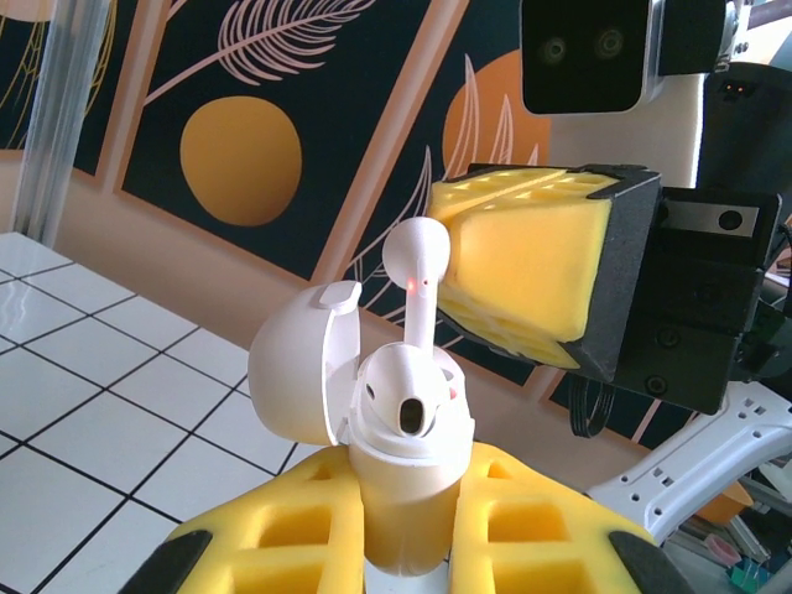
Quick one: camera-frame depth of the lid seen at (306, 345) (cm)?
Around 8.3 centimeters.
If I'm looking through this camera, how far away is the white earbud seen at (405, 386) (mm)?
I'd say 74 millimeters.
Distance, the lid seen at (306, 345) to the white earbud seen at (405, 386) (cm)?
It comes to 2.0 centimeters.
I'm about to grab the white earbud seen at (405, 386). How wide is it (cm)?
Roughly 1.4 centimeters.
